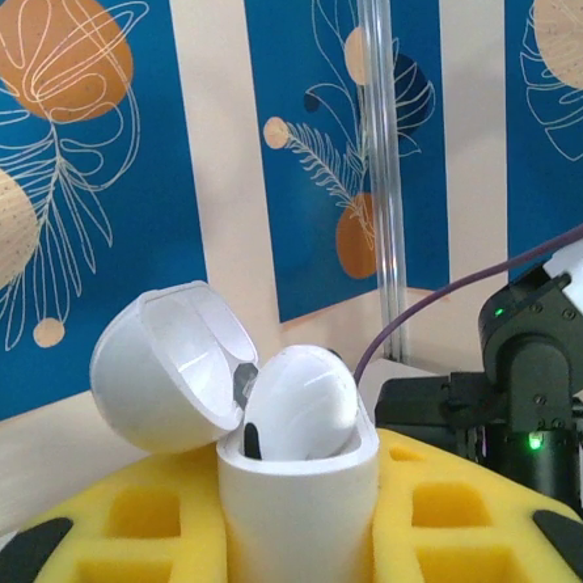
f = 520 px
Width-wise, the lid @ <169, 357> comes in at 2.0 centimeters.
